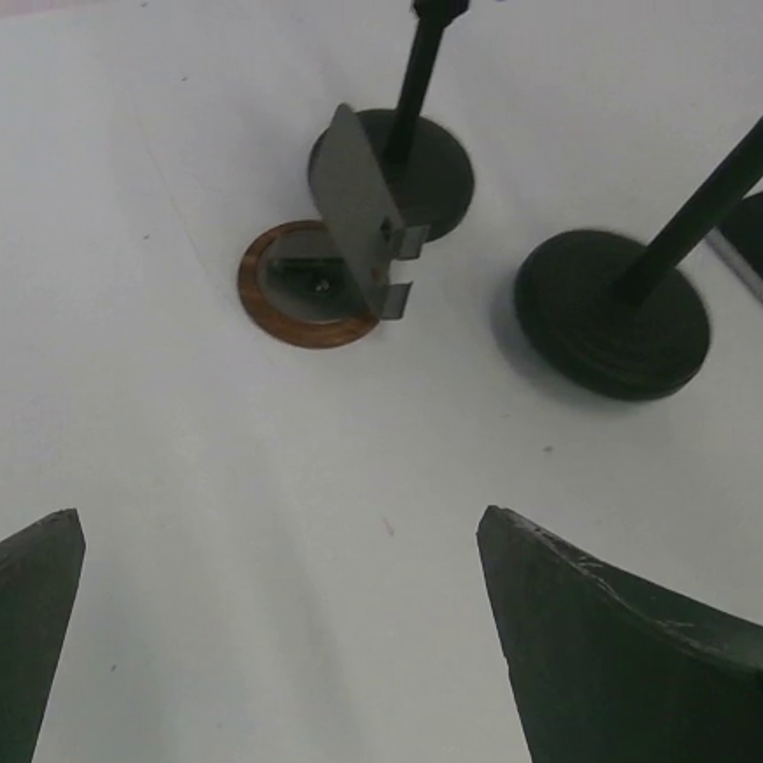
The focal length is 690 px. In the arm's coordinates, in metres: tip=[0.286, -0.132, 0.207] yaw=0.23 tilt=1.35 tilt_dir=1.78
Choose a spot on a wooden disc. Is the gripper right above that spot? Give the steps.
Wooden disc: at (327, 334)
Going straight down, the gripper lands at: (261, 650)
Error right in the picture: about 0.036 m
Error up in the picture: about 0.176 m
Picture right, in the arm's axes = (cos(yaw), sin(yaw)) = (cos(0.23), sin(0.23)) = (0.974, 0.228)
Picture up, in the arm's axes = (-sin(yaw), cos(yaw)) = (-0.228, 0.974)
Move = error right * picture right + error up * picture up = 0.036 * (0.974, 0.228) + 0.176 * (-0.228, 0.974) = (-0.005, 0.180) m
New position = tip + move = (0.286, -0.132) + (-0.005, 0.180) = (0.281, 0.048) m
Length of the move = sqrt((-0.005)^2 + 0.180^2) = 0.180 m
Lined up (within 0.02 m)? 0.180 >= 0.02, so no
